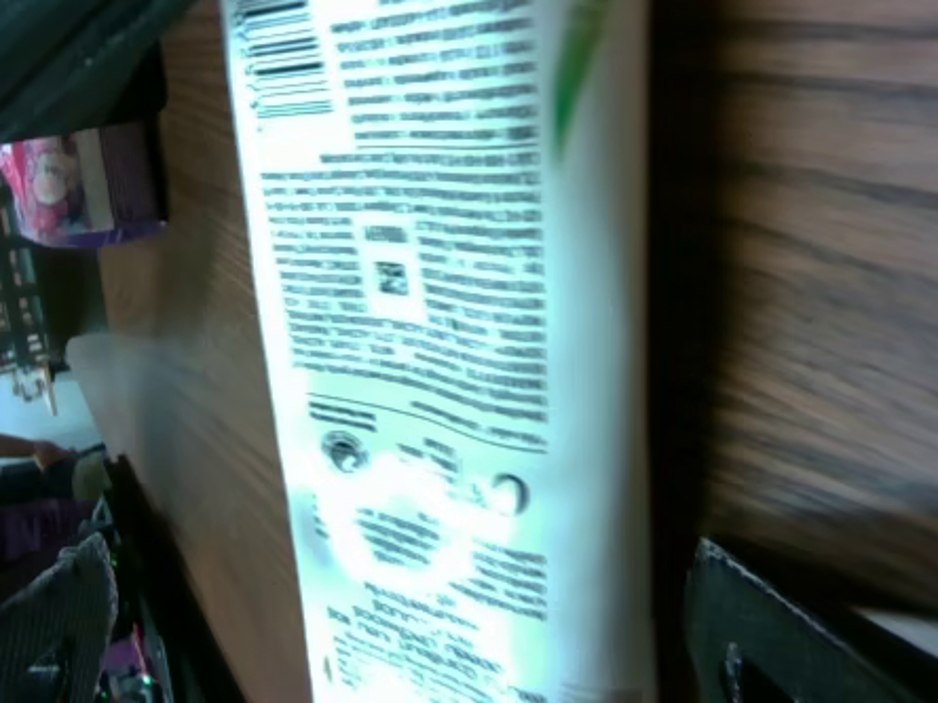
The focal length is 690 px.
- The barcode, the tube: which is nearer to the fingertips?
- the tube
